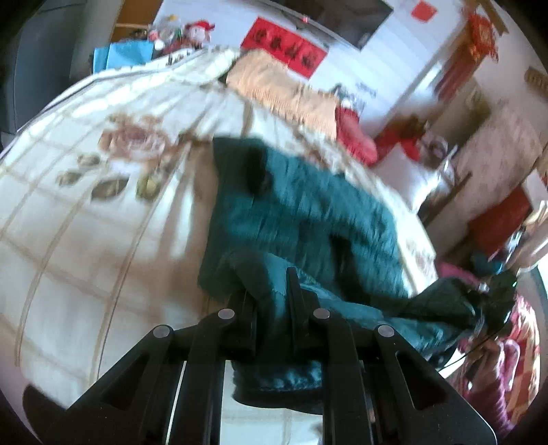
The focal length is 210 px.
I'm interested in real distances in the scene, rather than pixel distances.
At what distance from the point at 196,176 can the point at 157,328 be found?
304 millimetres

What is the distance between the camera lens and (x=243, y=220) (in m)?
0.287

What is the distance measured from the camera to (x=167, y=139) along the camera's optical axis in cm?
36.0

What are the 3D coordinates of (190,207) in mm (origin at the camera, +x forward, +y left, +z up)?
(289, 116, 24)

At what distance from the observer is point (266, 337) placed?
0.083m

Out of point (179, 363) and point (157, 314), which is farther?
point (157, 314)

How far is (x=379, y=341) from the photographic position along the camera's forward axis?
2.47 inches

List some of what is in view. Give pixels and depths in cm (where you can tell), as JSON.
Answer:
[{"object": "orange blanket", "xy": [284, 89], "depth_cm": 92.5}, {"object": "cream floral bed cover", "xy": [86, 205]}, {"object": "dark green quilted jacket", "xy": [308, 212], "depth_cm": 31.4}]

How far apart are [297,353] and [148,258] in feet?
0.706

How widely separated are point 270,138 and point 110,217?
18.59 inches

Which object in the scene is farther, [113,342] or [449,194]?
[449,194]

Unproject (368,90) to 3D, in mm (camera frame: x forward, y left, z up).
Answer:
(1094, -652, 899)

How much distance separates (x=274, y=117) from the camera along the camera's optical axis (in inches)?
27.99

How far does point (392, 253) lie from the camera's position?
42.9 cm

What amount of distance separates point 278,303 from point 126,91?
604 mm

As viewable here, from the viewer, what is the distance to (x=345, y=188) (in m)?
0.405

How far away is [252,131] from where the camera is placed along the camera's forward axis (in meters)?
0.526

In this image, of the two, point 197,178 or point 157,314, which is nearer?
point 157,314
